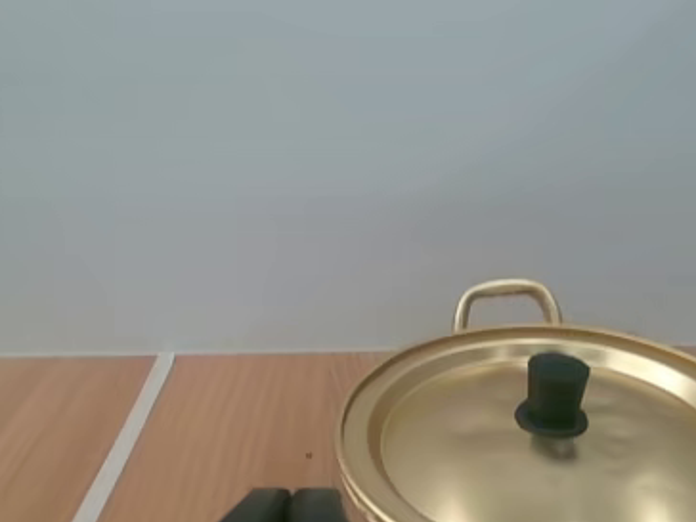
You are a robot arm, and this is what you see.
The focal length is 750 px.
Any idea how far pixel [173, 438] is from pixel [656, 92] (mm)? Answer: 338 mm
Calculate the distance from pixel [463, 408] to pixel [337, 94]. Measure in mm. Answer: 217 mm
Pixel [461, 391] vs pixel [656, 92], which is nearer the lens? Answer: pixel [461, 391]
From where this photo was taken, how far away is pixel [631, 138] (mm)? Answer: 441 mm
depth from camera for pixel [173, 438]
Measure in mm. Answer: 411 mm
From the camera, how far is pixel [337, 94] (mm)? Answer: 439 mm
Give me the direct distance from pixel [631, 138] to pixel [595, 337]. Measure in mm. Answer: 152 mm
